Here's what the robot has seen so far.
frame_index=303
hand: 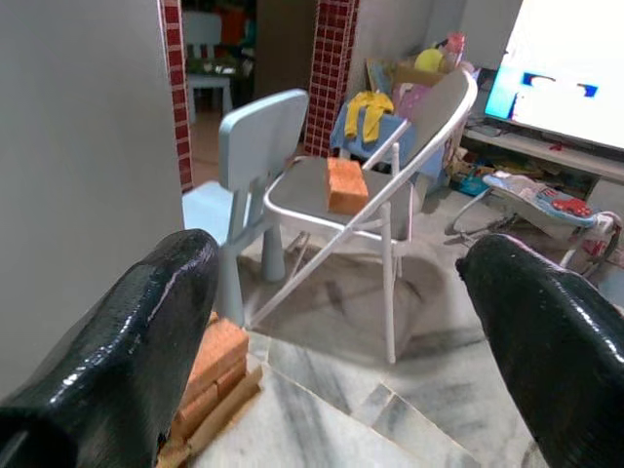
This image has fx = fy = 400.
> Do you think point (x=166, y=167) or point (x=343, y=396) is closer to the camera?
point (x=166, y=167)
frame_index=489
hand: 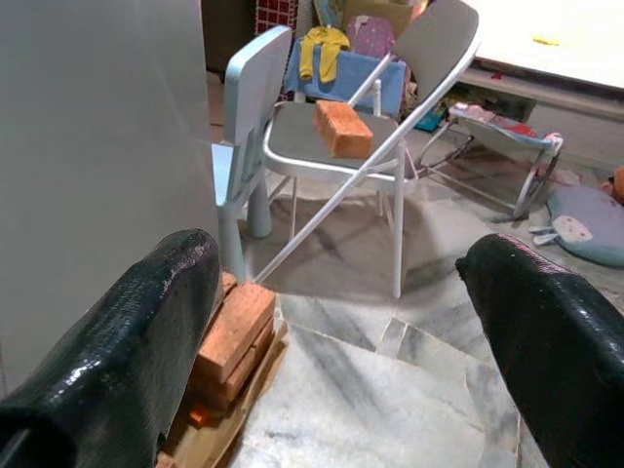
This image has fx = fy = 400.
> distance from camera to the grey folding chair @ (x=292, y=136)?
98.8 centimeters
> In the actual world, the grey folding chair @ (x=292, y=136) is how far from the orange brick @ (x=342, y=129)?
13.5 centimeters
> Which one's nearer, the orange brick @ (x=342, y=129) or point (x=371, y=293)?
the orange brick @ (x=342, y=129)
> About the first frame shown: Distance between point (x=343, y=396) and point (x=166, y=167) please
71.3 centimeters
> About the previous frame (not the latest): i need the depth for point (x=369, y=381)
104.2 centimeters
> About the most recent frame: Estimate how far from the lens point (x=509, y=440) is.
86.8 centimeters
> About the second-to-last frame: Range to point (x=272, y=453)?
86.6 centimeters
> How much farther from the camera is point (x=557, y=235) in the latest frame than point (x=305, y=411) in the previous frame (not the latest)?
47.3 centimeters
